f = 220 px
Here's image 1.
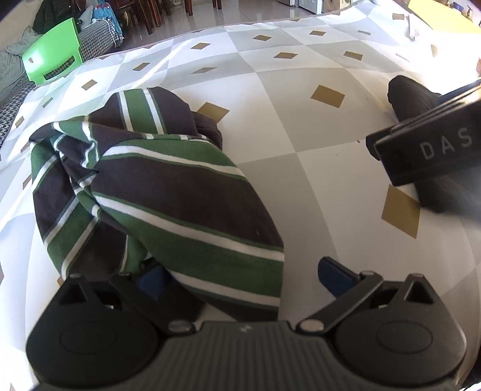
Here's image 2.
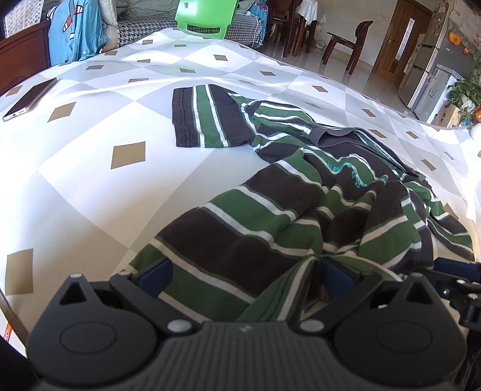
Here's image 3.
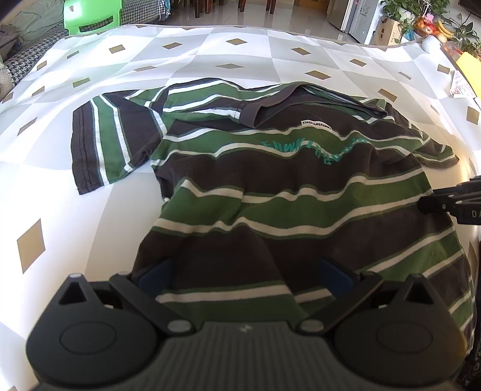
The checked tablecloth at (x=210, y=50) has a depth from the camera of 16.7 inches.
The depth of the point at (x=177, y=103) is 8.6 inches.
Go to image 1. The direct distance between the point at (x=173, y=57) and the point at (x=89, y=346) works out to 24.1 inches.
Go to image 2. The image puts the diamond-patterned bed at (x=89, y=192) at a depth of 7.6 inches.
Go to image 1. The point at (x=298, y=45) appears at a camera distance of 16.9 inches.
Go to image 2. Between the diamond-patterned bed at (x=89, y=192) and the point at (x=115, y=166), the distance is 1.8 inches.
